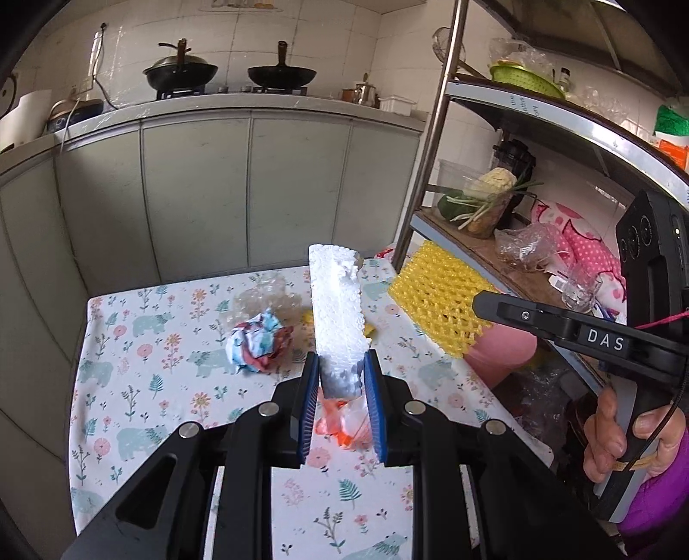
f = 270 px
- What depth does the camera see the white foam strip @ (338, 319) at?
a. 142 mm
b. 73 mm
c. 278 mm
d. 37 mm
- a
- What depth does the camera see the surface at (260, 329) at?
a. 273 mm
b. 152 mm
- a
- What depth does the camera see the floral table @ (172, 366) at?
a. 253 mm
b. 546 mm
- a
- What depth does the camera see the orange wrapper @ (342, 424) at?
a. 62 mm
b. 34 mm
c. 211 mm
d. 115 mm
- c
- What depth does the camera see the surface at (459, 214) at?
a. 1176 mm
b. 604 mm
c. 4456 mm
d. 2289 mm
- b
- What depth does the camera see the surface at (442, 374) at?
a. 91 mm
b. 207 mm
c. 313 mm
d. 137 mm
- c
